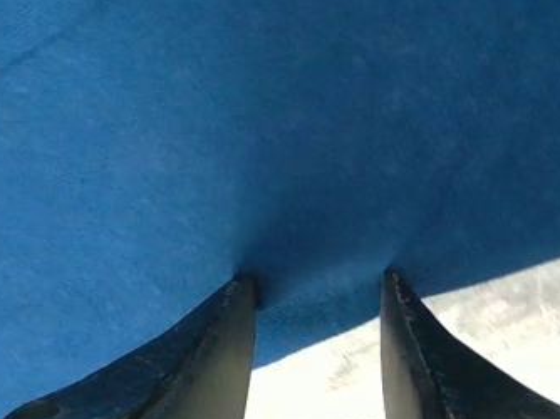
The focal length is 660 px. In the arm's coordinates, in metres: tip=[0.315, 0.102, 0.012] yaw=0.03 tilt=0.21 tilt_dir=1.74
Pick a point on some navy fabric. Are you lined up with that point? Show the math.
Navy fabric: pixel (121, 57)
Where the gripper would land: (315, 291)
Offset right in the picture ≈ -0.032 m
Offset up in the picture ≈ 0.057 m
Picture right, in the arm's axes = (cos(yaw), sin(yaw)) = (cos(0.03), sin(0.03)) = (1.000, 0.030)
Picture up, in the arm's axes = (-sin(yaw), cos(yaw)) = (-0.030, 1.000)
Move = offset right × picture right + offset up × picture up = -0.032 × (1.000, 0.030) + 0.057 × (-0.030, 1.000) = (-0.034, 0.056) m
Goal = tip + move = (0.315, 0.102) + (-0.034, 0.056) = (0.281, 0.158) m
Distance to move = √((-0.034)² + 0.056²) = 0.066 m
Lined up (within 0.02 m)? 0.066 ≥ 0.02, so no
